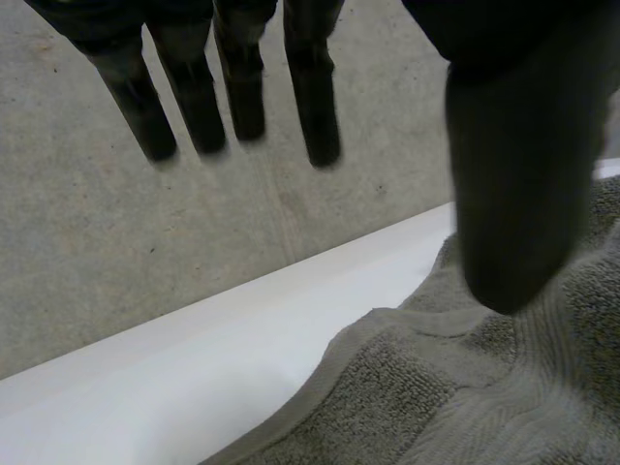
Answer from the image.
Is the spot at pixel column 94, row 333 at a shallower depth than the spot at pixel column 166, row 379?
A. No
B. Yes
Answer: A.
How far back from the lens is the spot at pixel column 30, row 337?
A. 0.512 meters
B. 1.901 meters
C. 0.987 meters
D. 0.266 meters
Answer: A.
Which one is more distant from the lens: the spot at pixel column 187, row 449 or the spot at pixel column 74, row 189?
A. the spot at pixel column 187, row 449
B. the spot at pixel column 74, row 189
Answer: B.
For this image, determine the depth of the spot at pixel column 26, row 273.
A. 0.184 meters
B. 0.507 meters
C. 0.258 meters
D. 0.362 meters
Answer: B.
Could you work out the distance between the spot at pixel column 187, row 449 and the spot at pixel column 94, row 333?
A. 0.358 meters
B. 0.712 meters
Answer: A.
How far off is the spot at pixel column 26, row 273 from the spot at pixel column 30, row 337?
A. 0.167 meters
B. 0.088 meters
Answer: B.
Determine whether the spot at pixel column 256, row 201 is located at a distance greater than 1 meter from the camera.
A. Yes
B. No
Answer: B.
Roughly how far is the spot at pixel column 256, row 201 from the spot at pixel column 166, row 379 in the actual scene?
A. 0.330 meters
B. 0.583 meters
Answer: A.
